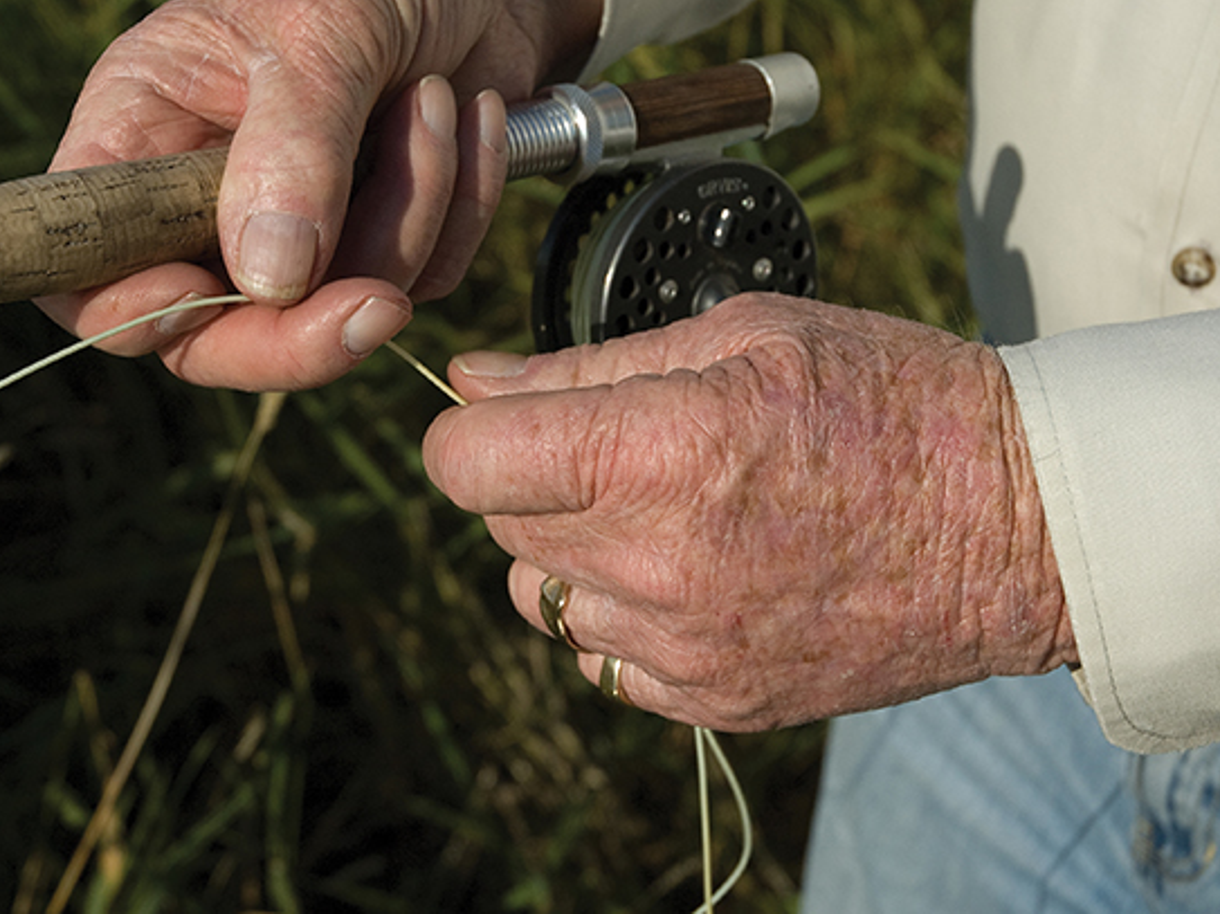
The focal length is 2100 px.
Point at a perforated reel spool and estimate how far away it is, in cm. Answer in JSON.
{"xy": [666, 250], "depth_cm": 55.4}
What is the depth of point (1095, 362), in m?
0.48
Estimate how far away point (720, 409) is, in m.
0.48
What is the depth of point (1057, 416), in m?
0.48
